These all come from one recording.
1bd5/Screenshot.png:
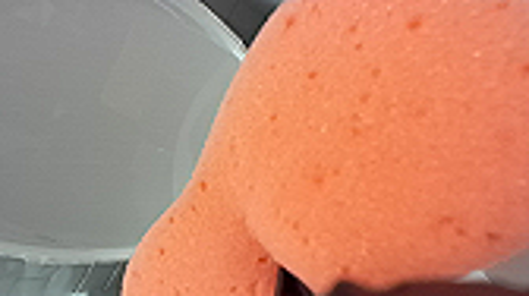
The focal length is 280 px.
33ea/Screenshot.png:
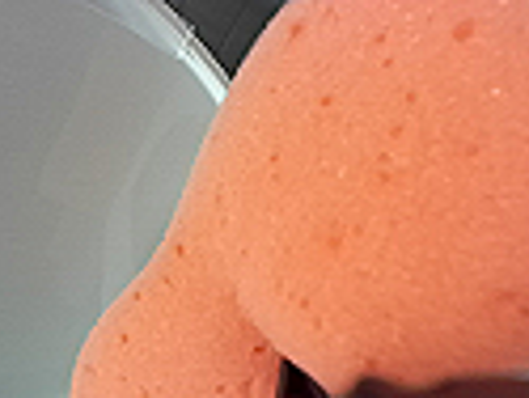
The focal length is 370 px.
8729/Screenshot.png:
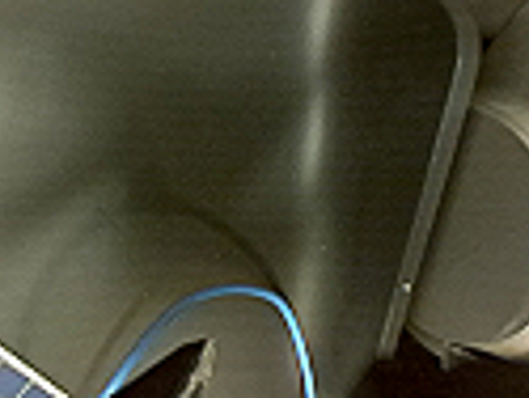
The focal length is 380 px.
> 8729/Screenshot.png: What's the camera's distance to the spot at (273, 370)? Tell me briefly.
The depth at the spot at (273, 370) is 191 mm.
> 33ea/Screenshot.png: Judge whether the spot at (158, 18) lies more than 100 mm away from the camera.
Yes.
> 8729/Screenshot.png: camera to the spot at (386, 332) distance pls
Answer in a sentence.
The spot at (386, 332) appears at a camera distance of 169 mm.
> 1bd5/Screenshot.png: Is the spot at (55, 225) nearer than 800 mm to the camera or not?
Yes.
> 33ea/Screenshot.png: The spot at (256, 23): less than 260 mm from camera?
No.
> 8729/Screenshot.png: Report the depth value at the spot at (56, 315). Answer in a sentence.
The distance from the camera to the spot at (56, 315) is 140 mm.
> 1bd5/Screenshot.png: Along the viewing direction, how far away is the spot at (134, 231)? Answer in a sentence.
Looking through the camera, the spot at (134, 231) is about 390 mm away.
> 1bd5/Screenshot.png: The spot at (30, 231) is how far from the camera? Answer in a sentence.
The distance from the camera to the spot at (30, 231) is 326 mm.
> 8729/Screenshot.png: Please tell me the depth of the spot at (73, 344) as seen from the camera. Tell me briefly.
The spot at (73, 344) is at a depth of 146 mm.
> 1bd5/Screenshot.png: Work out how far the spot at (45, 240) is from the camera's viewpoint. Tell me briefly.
The depth at the spot at (45, 240) is 337 mm.
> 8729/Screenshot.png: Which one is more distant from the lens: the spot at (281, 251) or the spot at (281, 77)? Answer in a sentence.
Of the spot at (281, 251) and the spot at (281, 77), the camera is farther from the spot at (281, 251).
